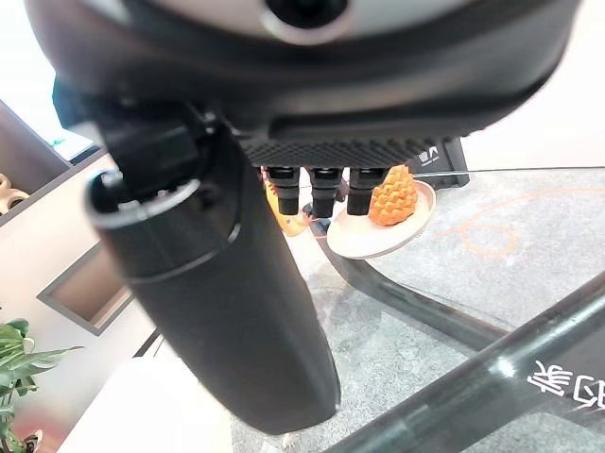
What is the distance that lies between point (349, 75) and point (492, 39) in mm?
21

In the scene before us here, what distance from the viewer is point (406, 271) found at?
46.9cm

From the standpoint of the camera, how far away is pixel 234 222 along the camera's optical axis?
62mm

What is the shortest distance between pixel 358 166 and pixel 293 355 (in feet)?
0.204

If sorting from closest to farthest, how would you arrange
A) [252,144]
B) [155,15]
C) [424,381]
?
[155,15]
[252,144]
[424,381]

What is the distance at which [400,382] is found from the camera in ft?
1.109

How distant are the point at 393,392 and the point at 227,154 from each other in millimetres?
361

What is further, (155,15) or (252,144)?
(252,144)

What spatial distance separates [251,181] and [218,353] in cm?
4.8

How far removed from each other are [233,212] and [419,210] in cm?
46.8

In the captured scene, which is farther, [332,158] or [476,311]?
[476,311]

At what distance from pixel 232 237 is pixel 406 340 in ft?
1.245

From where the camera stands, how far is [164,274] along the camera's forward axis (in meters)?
0.063

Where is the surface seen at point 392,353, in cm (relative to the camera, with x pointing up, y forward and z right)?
(-15.7, 37.5, 12.1)

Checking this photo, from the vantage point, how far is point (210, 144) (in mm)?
55

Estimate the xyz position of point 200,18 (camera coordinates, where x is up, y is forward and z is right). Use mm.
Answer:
(31, 42, -14)

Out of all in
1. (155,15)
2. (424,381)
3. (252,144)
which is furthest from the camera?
(424,381)

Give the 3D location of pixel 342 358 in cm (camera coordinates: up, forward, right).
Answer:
(-17.6, 40.5, 6.0)

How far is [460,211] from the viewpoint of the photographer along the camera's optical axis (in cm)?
52.2

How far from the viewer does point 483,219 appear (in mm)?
477

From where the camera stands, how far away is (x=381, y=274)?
0.487 meters

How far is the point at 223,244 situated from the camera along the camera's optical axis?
6.2 centimetres

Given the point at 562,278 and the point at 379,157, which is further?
the point at 562,278
